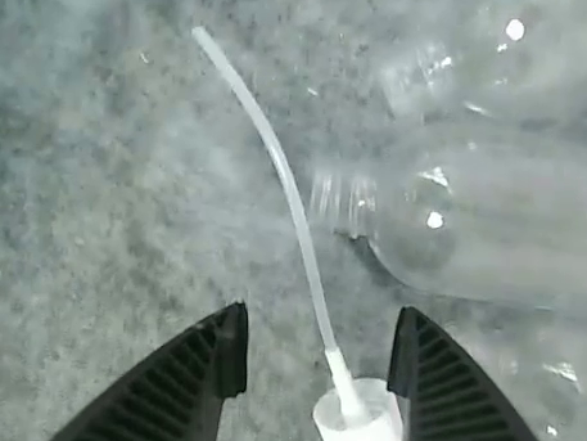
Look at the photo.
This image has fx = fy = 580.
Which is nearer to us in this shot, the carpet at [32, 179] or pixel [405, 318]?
pixel [405, 318]

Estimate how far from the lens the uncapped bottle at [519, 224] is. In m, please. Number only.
0.158

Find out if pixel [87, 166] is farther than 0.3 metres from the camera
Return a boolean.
False

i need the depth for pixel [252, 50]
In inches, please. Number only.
6.1

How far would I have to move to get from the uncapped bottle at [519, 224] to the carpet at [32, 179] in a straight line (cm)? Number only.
13.5

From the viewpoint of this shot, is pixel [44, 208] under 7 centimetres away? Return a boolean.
False

